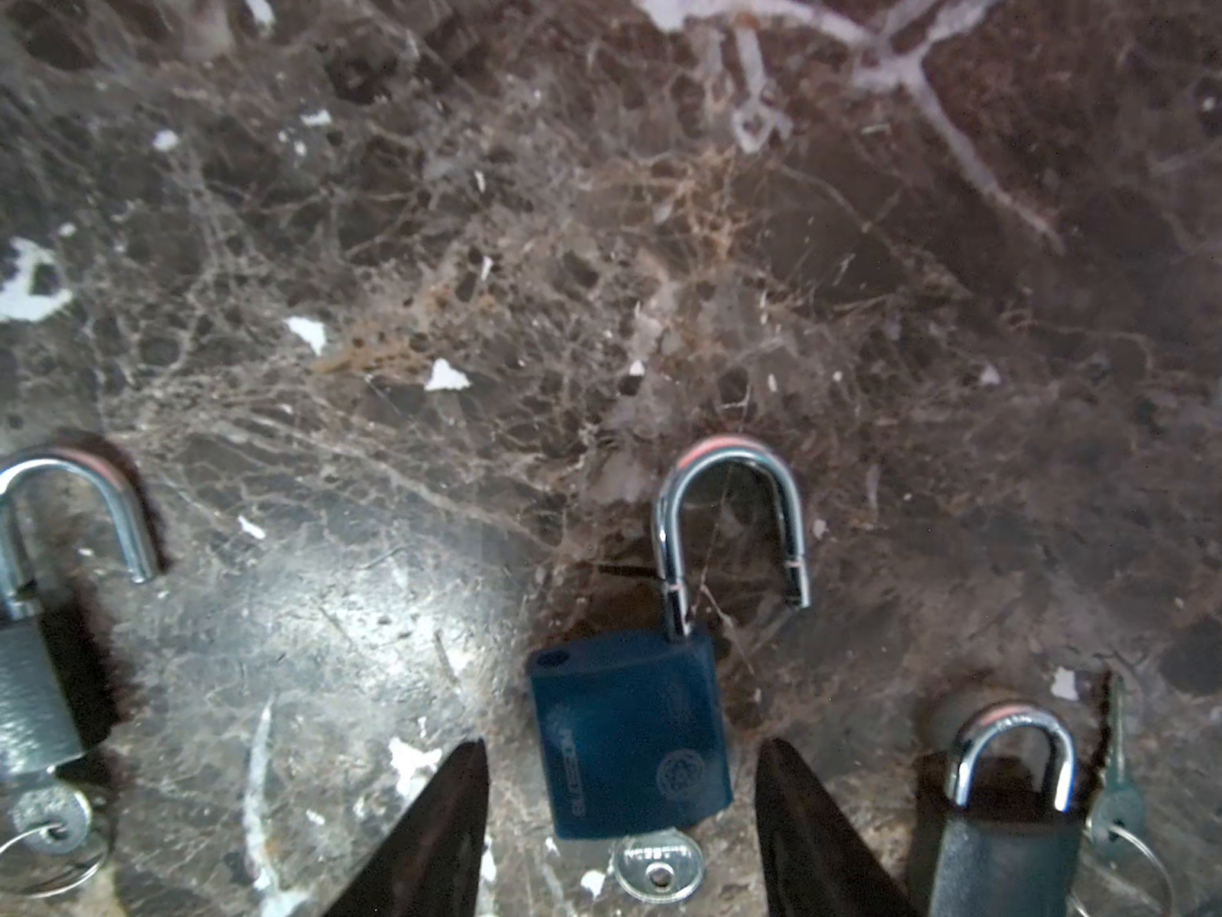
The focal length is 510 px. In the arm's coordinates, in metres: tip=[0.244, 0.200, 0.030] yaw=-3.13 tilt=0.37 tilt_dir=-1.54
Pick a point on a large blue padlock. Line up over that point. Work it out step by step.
Large blue padlock: pixel (626, 692)
Where the gripper would land: (612, 751)
Offset right in the image ≈ 0.003 m
Offset up in the image ≈ 0.011 m
Image right, in the arm's axes = (cos(yaw), sin(yaw)) = (cos(-3.13), sin(-3.13)) = (-1.000, -0.012)
Image up, in the arm's axes = (-sin(yaw), cos(yaw)) = (0.012, -1.000)
Move = offset right * image right + offset up * image up = 0.003 * (-1.000, -0.012) + 0.011 * (0.012, -1.000) = (-0.003, -0.011) m
New position = tip + move = (0.244, 0.200) + (-0.003, -0.011) = (0.241, 0.189) m
Length of the move = sqrt((-0.003)^2 + (-0.011)^2) = 0.011 m
Lined up already (within 0.02 m)? 0.011 < 0.02, so yes
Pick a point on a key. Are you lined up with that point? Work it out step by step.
Key: pixel (1115, 807)
Where the gripper would land: (612, 751)
Offset right in the image ≈ 0.117 m
Offset up in the image ≈ -0.023 m
Image right, in the arm's axes = (cos(yaw), sin(yaw)) = (cos(-3.13), sin(-3.13)) = (-1.000, -0.012)
Image up, in the arm's axes = (-sin(yaw), cos(yaw)) = (0.012, -1.000)
Move = offset right * image right + offset up * image up = 0.117 * (-1.000, -0.012) + (-0.023) * (0.012, -1.000) = (-0.117, 0.022) m
New position = tip + move = (0.244, 0.200) + (-0.117, 0.022) = (0.127, 0.222) m
Length of the move = sqrt((-0.117)^2 + 0.022^2) = 0.119 m
Lined up (within 0.02 m)? 0.119 >= 0.02, so no
